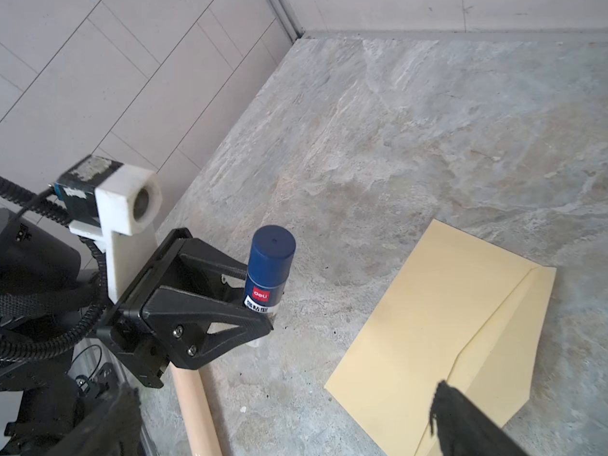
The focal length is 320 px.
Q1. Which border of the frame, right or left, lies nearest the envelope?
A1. Right.

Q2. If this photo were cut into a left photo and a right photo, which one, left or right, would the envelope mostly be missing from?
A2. Left.

